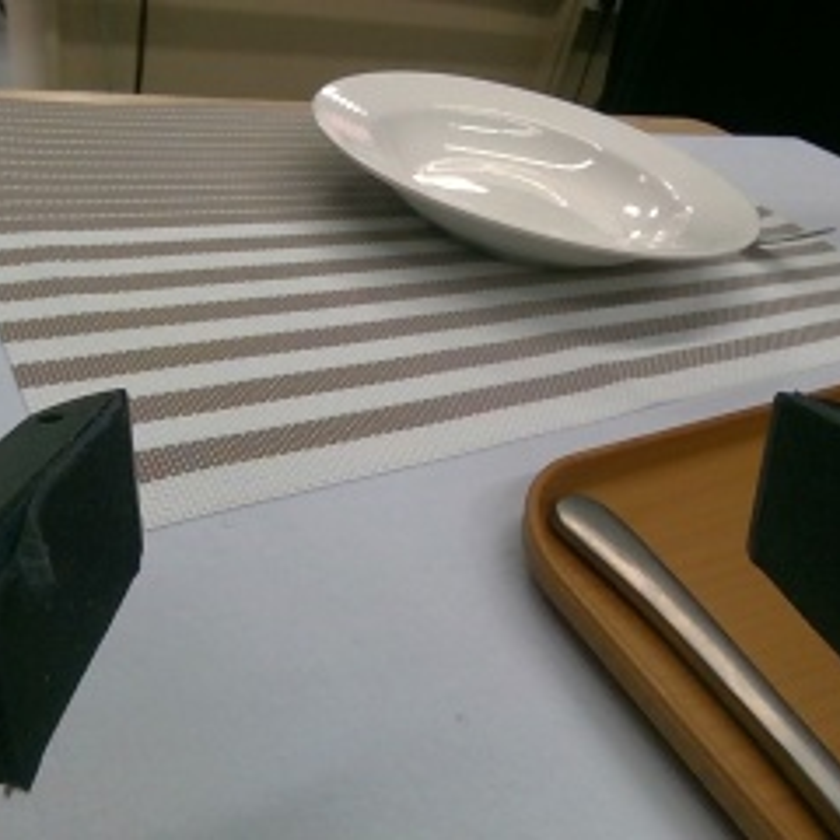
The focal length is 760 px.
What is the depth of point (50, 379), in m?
0.212
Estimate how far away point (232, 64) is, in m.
1.519
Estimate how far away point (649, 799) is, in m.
0.149
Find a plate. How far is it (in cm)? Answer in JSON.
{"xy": [537, 166], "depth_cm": 41.8}
